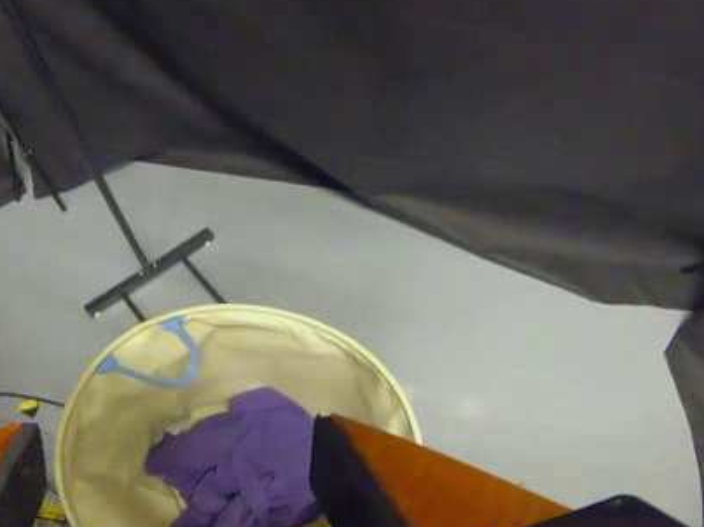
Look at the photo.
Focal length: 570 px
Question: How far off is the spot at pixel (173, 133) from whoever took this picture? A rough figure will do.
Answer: The spot at pixel (173, 133) has a depth from the camera of 1015 mm.

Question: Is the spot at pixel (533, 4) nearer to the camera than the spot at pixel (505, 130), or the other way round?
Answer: In this photo, of the spot at pixel (505, 130) and the spot at pixel (533, 4), the one closer to the camera is the spot at pixel (533, 4).

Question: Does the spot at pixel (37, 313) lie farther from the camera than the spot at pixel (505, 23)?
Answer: Yes

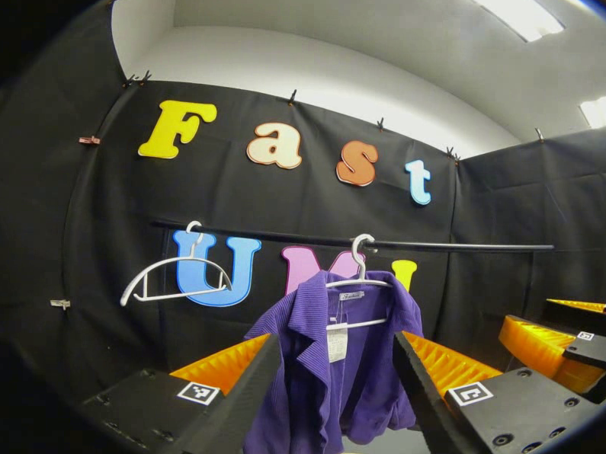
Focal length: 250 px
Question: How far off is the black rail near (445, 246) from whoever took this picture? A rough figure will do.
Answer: The black rail near (445, 246) has a depth from the camera of 385 mm.

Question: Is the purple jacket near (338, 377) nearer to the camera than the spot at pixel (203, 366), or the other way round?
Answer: In this photo, of the spot at pixel (203, 366) and the purple jacket near (338, 377), the one closer to the camera is the spot at pixel (203, 366).

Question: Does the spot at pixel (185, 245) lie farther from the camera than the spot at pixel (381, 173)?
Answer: No

